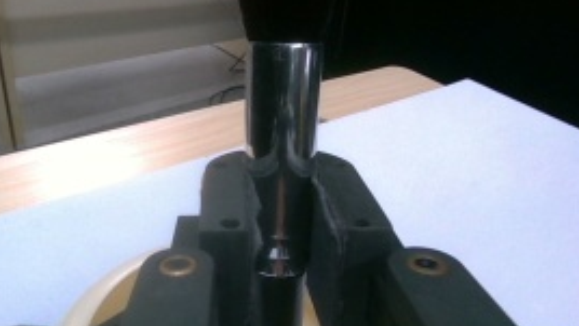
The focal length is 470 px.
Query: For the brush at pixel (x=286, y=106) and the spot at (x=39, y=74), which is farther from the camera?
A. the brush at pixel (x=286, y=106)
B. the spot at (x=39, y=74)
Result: B. the spot at (x=39, y=74)
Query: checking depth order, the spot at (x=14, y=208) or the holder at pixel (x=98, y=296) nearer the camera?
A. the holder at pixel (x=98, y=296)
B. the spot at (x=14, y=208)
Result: A. the holder at pixel (x=98, y=296)
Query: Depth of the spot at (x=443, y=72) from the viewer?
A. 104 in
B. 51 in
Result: B. 51 in
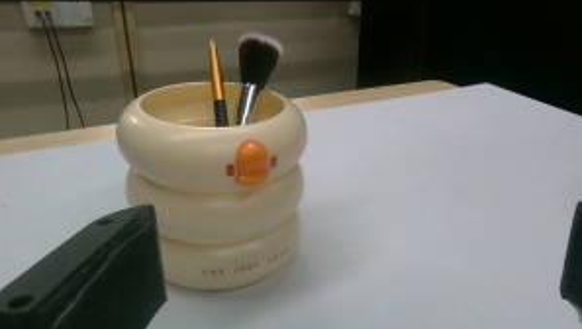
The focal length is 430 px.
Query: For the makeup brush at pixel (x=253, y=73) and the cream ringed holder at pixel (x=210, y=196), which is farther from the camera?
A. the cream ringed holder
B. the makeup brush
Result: B. the makeup brush
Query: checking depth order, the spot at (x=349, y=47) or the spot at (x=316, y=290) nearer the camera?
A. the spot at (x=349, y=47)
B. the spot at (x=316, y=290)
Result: B. the spot at (x=316, y=290)
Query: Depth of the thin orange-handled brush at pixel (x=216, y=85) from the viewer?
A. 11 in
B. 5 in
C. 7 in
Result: A. 11 in
